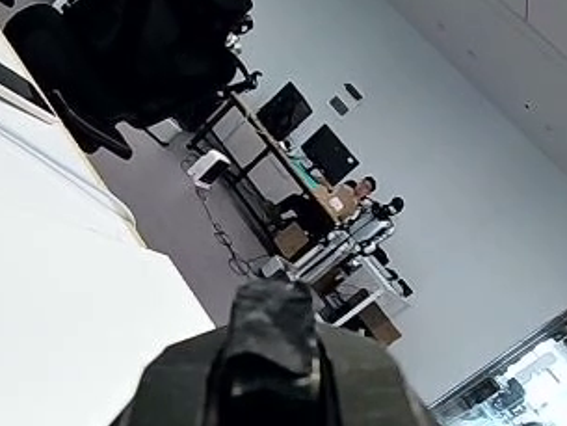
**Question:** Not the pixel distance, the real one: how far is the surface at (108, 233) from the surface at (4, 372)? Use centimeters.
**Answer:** 31.2

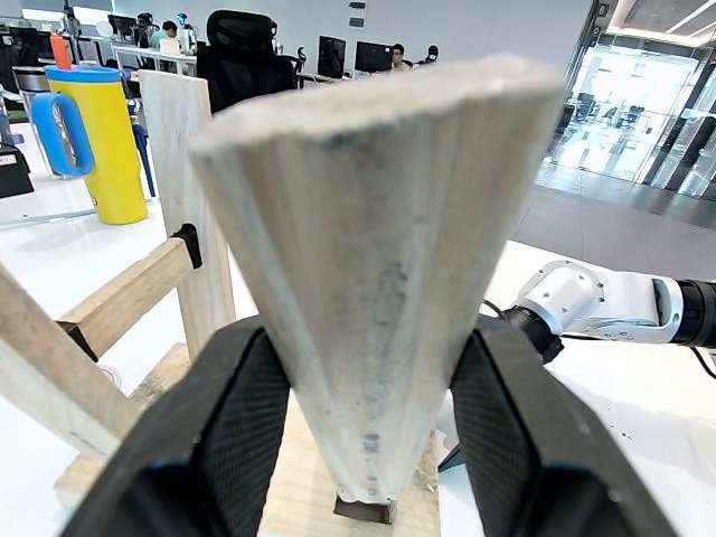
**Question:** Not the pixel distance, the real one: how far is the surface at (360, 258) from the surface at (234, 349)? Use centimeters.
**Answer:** 3.5

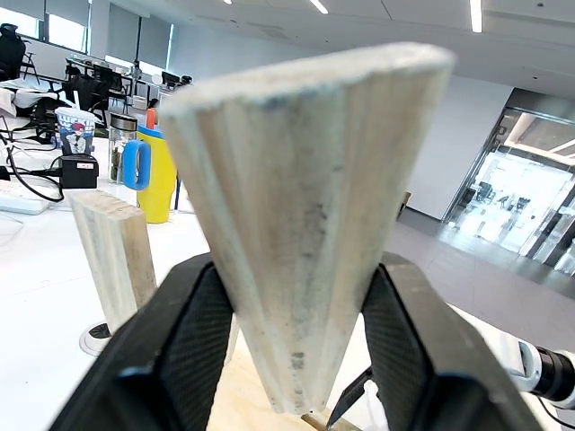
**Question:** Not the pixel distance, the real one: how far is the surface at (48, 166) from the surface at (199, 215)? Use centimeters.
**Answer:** 91.7

